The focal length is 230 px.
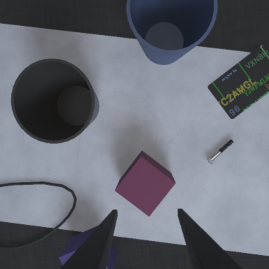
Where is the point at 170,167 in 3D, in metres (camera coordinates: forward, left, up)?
(0.301, -0.048, -0.043)

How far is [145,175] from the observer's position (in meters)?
0.25

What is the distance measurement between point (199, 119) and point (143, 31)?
0.421ft

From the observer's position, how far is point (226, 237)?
0.30m

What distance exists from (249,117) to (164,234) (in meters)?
0.19

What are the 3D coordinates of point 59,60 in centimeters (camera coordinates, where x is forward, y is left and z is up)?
(21.9, 7.1, 7.0)

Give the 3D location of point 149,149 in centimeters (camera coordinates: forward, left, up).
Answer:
(30.1, -2.0, -2.0)

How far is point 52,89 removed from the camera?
0.912 ft

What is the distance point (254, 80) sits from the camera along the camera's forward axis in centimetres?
28.6

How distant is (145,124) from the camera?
299 mm

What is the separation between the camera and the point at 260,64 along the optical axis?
0.28 m

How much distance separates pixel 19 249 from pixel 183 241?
8.85 inches

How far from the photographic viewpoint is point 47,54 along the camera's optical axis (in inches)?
11.79

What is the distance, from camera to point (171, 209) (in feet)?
1.00

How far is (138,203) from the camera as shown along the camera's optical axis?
0.842 feet
